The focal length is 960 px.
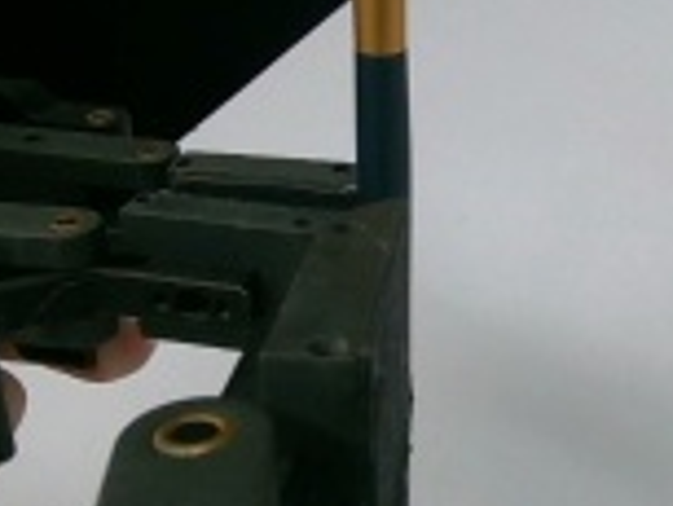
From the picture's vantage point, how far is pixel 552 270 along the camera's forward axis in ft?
1.09

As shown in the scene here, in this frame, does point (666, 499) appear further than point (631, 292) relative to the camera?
No

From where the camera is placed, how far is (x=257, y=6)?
3.953ft

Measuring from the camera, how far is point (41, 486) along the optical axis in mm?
410

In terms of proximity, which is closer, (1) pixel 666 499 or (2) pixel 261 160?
(2) pixel 261 160

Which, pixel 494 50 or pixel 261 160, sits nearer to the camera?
pixel 261 160

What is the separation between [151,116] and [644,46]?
2.700 ft

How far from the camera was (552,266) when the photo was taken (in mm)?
332

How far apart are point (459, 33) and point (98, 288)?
38.9cm

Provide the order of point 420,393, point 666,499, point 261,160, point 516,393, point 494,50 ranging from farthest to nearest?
point 494,50 > point 420,393 > point 516,393 > point 666,499 > point 261,160

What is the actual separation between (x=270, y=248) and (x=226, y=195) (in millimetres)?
19

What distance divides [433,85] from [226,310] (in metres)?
0.35

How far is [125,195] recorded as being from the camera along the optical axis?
0.571 feet

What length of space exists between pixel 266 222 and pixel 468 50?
0.36 m

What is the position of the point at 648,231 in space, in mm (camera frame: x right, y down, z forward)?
(108, -8, 319)

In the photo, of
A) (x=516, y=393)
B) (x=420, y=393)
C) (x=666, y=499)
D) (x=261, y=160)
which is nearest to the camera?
(x=261, y=160)

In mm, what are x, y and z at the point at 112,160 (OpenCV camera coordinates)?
(-38, -16, 171)

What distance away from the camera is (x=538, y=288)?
329 mm

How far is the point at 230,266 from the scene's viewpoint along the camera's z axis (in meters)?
0.15

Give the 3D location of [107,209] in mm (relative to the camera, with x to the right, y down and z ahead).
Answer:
(-39, -8, 176)

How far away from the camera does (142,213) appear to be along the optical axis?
0.486 ft

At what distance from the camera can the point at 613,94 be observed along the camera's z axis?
1.270 ft
